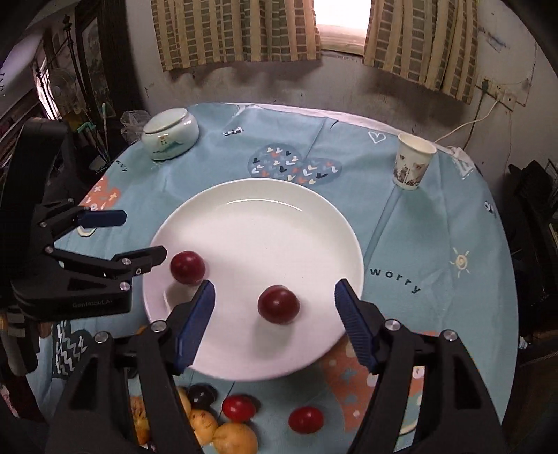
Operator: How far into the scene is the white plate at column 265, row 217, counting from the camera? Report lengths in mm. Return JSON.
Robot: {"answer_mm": 290}
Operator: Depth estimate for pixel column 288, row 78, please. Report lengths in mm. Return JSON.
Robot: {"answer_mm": 837}
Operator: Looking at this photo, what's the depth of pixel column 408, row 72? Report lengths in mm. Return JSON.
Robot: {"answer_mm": 493}
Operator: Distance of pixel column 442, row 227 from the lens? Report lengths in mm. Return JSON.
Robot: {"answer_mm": 263}
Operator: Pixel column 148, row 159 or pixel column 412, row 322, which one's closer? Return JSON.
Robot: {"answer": "pixel column 412, row 322"}
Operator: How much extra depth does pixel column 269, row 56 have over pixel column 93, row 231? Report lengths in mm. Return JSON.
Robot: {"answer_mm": 379}
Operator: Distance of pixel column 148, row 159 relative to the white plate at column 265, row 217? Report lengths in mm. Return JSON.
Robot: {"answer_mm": 355}
